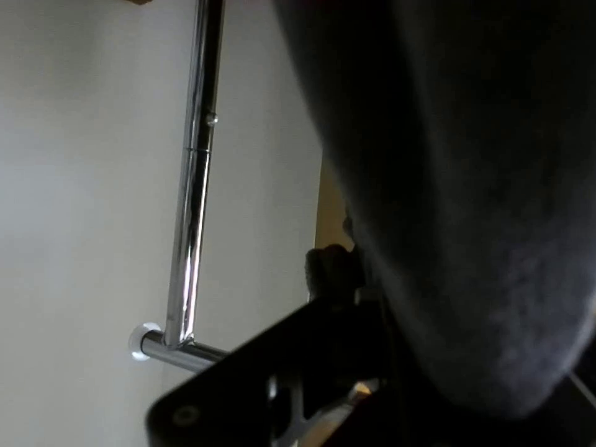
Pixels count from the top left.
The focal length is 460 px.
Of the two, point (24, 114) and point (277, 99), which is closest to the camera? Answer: Point (24, 114)
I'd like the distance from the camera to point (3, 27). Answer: 4.3 ft
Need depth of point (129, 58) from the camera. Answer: 5.4 ft
